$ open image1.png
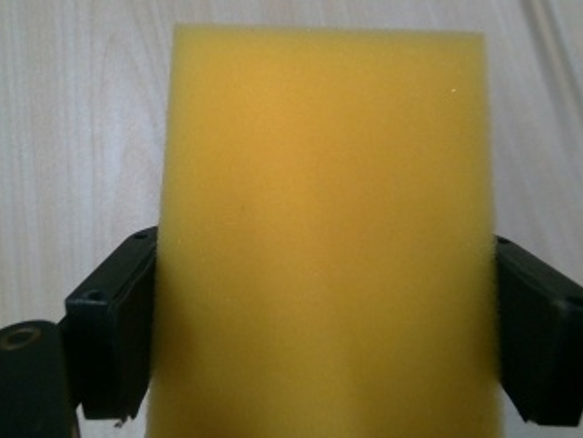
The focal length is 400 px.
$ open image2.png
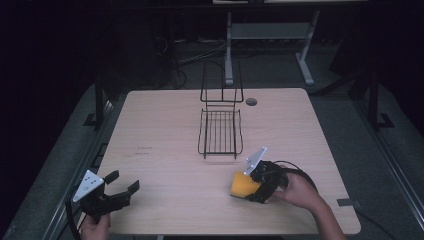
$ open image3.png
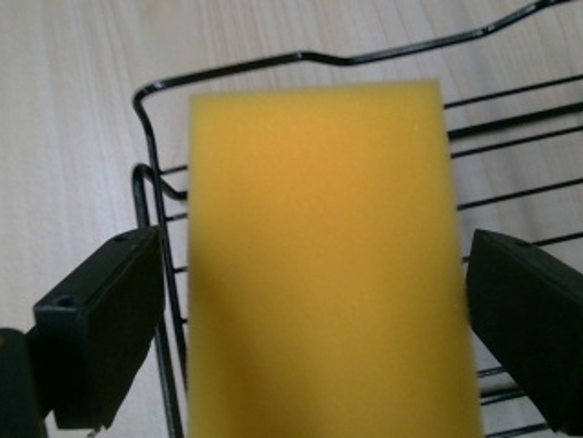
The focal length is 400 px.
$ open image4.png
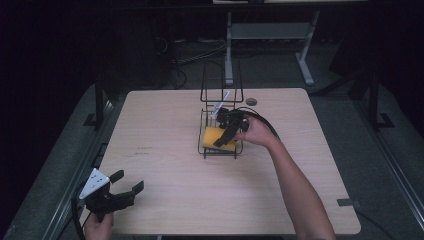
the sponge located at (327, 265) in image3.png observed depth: 4.0 inches
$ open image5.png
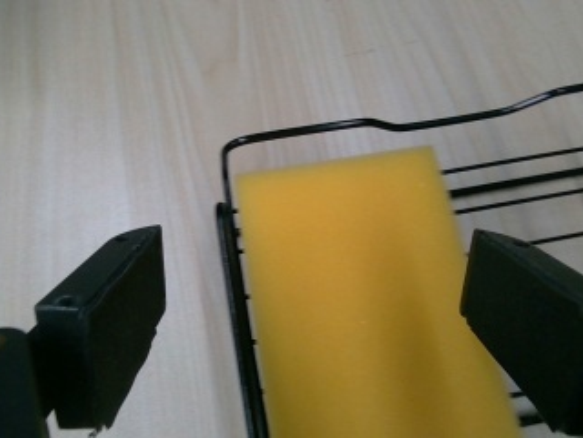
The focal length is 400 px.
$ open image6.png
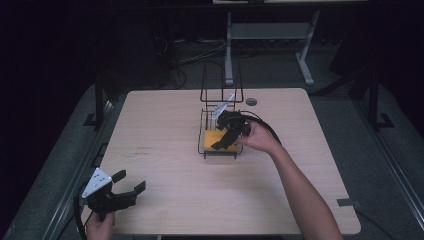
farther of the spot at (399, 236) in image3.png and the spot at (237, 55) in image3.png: the spot at (237, 55) in image3.png
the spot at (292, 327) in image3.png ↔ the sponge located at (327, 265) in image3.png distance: 0.7 inches
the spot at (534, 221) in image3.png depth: 6.6 inches
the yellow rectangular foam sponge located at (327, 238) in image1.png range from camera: 3.0 inches
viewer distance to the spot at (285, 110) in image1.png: 3.0 inches
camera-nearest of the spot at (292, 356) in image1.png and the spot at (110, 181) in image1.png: the spot at (292, 356) in image1.png
